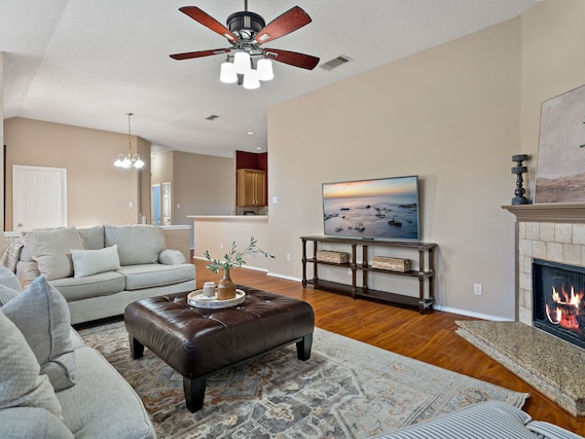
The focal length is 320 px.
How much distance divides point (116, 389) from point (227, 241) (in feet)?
20.2

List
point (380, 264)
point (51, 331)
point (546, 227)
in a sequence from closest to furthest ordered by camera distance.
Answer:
point (51, 331)
point (546, 227)
point (380, 264)

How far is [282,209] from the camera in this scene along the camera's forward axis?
5.50 metres

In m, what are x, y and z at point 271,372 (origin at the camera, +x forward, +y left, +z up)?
(2.22, 0.14, -1.05)

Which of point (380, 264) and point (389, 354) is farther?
point (380, 264)

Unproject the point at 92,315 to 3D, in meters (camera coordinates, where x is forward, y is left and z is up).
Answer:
(3.07, 1.94, -0.93)

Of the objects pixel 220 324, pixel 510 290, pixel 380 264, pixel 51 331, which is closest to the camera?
pixel 51 331

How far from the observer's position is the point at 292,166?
532cm

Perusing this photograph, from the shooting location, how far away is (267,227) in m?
6.21

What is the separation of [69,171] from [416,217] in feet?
21.3

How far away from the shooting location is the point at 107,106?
207 inches

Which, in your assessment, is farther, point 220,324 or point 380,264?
point 380,264

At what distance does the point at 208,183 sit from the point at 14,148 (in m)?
4.86

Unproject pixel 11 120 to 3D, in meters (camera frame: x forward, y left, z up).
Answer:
(5.71, 5.12, 1.80)

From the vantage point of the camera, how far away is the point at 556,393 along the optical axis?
6.35 ft

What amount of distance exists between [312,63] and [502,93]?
1966 millimetres

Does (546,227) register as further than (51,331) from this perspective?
Yes

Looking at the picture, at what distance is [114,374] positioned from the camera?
1.31 metres

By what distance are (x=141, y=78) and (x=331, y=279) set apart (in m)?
3.80

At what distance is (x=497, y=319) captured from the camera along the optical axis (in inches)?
131

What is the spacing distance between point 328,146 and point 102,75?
10.3 ft

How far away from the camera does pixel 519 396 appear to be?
1.97 m

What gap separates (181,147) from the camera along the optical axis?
28.6 ft
